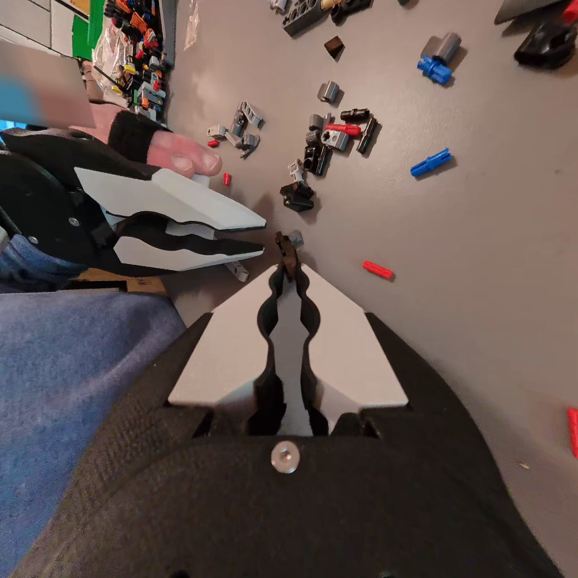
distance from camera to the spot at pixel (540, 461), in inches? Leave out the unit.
3.5
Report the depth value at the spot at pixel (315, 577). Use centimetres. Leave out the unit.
3.6
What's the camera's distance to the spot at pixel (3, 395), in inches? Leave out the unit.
6.5
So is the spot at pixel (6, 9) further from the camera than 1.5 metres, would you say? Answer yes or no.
Yes
